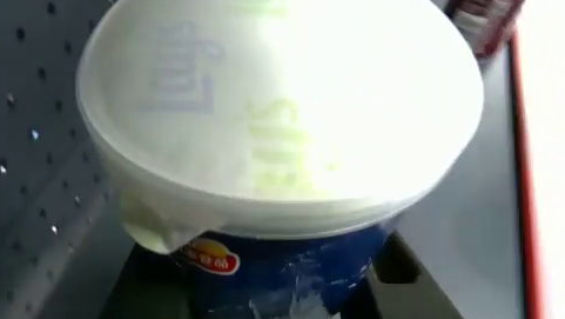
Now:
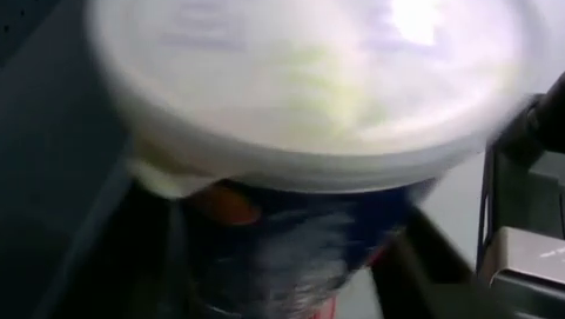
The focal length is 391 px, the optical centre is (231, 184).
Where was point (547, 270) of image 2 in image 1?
out of view
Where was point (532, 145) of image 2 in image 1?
out of view
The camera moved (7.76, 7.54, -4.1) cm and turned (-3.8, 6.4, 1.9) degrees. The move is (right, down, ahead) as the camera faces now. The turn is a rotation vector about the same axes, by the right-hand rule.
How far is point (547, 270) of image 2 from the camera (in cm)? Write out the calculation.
In image 1: out of view, so can't triangulate
Depth by eye ≈ 38.0 cm
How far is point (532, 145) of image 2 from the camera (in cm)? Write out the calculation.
In image 1: out of view, so can't triangulate
Depth by eye ≈ 46.2 cm
